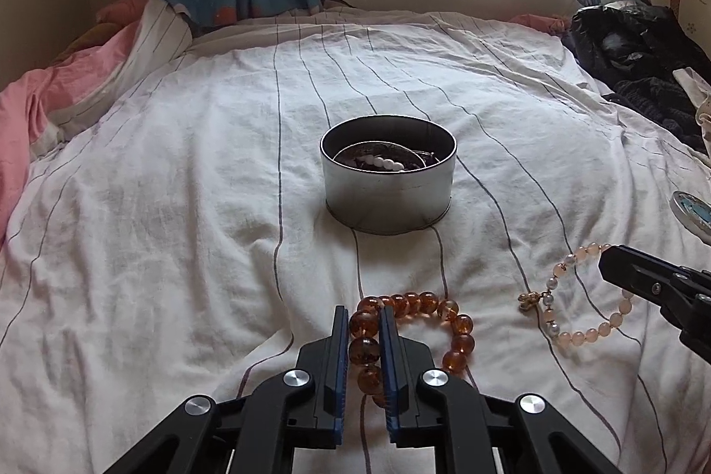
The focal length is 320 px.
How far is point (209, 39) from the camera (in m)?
0.643
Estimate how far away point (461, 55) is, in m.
0.632
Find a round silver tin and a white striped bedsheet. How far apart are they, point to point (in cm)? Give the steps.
Round silver tin: pixel (388, 180), depth ≈ 19.0 cm
White striped bedsheet: pixel (153, 209), depth ≈ 20.1 cm
Difference in the image plane ≈ 16.9 cm
Depth difference = 20.1 - 19.0 = 1.1 cm
Total distance = √(difference in the image plane² + depth difference²) = √(16.9² + 1.1²) = 16.9 cm
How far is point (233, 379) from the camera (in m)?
0.127
